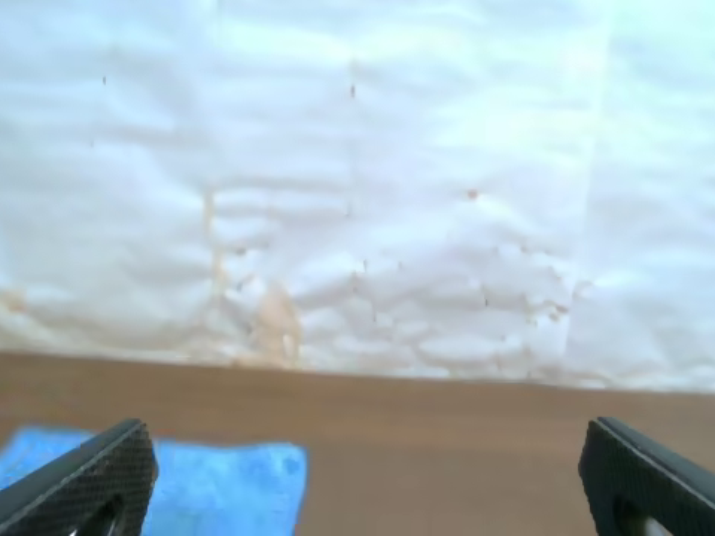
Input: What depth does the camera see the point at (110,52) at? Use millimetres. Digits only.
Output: 577
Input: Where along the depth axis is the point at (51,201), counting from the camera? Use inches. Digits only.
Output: 24.3
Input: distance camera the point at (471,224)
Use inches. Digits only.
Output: 23.9
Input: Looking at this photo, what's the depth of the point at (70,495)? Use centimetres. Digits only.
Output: 7.4
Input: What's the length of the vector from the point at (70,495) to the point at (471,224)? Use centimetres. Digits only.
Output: 57.3
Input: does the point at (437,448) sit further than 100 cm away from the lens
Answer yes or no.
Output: no
